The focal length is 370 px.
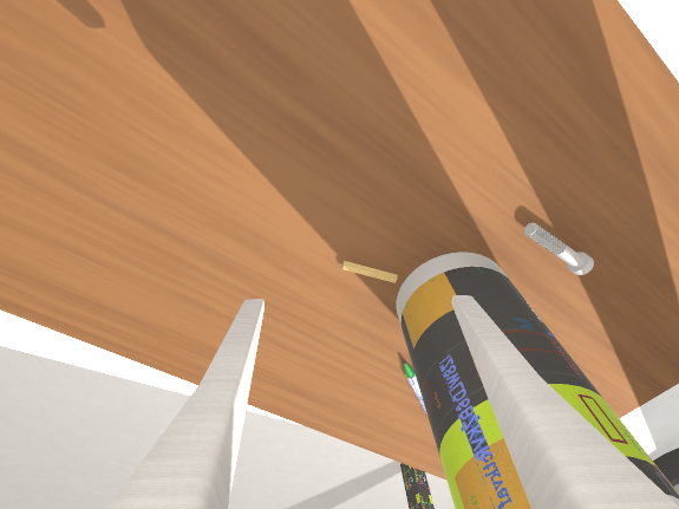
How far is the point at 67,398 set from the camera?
1456 mm

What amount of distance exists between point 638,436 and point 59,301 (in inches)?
18.12

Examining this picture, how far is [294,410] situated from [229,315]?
0.329 ft

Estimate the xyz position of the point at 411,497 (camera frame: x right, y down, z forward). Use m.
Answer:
(0.329, 1.113, 1.701)

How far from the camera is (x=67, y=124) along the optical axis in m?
0.160

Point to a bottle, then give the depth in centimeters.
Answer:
(465,399), 14.2 centimeters

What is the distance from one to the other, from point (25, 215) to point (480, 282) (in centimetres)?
23.0

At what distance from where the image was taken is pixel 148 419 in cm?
155.6

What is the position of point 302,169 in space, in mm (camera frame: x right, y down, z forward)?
(-18, -42, 178)

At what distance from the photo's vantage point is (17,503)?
6.011 ft

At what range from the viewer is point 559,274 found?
8.78 inches

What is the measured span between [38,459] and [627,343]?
7.415 feet

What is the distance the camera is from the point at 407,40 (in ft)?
0.497

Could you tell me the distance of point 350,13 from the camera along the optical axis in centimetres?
14.5

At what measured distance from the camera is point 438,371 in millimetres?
161

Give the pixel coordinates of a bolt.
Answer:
(573, 259)

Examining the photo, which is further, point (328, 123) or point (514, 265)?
point (514, 265)

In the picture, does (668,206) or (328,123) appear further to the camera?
(668,206)
